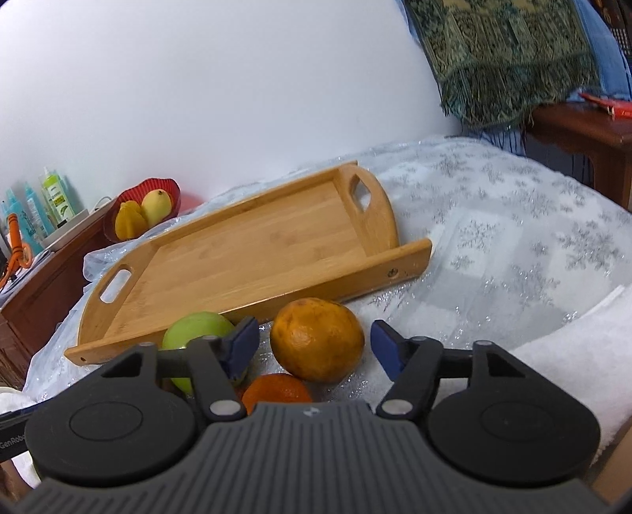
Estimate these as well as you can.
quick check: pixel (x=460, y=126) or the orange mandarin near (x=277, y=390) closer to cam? orange mandarin near (x=277, y=390)
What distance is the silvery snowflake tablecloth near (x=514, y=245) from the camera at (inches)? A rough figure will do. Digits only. 8
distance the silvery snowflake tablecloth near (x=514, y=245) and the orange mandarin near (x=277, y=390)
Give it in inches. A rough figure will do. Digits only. 8
